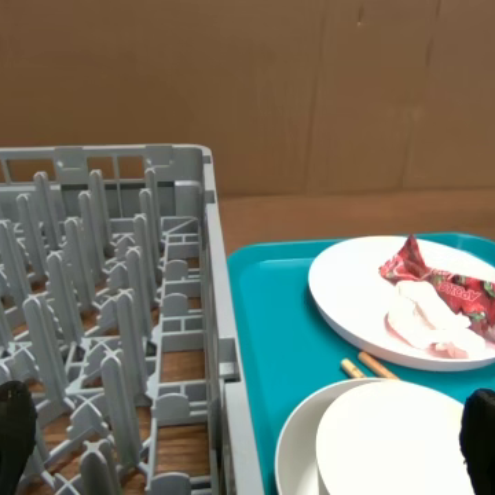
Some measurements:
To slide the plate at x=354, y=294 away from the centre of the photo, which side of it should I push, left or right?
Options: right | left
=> left
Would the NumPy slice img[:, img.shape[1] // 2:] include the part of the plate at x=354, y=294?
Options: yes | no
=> yes
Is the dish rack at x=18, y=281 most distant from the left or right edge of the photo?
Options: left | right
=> right
